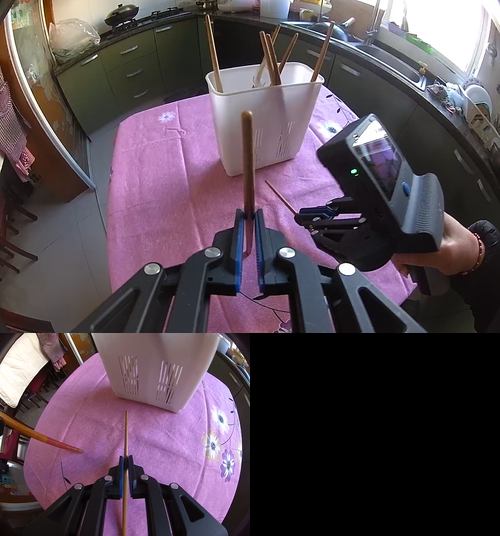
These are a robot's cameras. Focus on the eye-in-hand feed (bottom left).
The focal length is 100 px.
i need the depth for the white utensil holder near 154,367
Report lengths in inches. roughly 3.4 in
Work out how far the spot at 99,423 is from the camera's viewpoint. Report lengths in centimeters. roughly 16.8 cm
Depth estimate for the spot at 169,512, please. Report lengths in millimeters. roughly 53 mm
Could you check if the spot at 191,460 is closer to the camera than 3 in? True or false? false
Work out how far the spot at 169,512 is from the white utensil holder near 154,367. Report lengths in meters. roughly 0.145 m
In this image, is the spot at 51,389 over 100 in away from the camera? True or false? false
